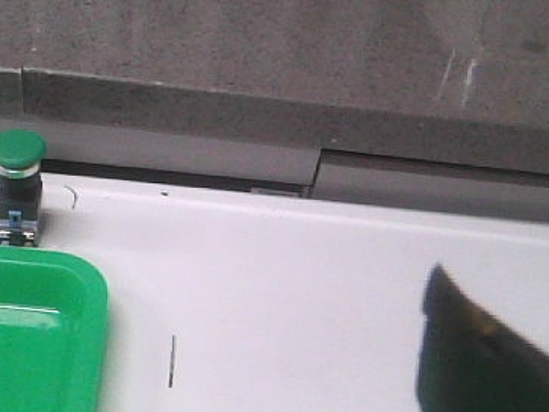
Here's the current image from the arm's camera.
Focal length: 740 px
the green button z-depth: 48 cm.
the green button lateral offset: 11 cm left.
